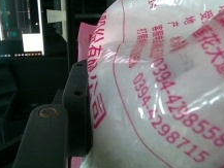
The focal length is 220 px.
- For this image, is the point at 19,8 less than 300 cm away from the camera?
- Yes
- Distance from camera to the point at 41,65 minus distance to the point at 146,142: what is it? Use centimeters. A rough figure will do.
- 194 cm
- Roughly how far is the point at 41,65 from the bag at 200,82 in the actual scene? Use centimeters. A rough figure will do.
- 206 cm
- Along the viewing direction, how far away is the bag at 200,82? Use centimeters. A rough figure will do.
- 6 cm
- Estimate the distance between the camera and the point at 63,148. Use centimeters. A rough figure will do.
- 6 cm
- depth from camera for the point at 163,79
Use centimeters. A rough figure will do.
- 7 cm
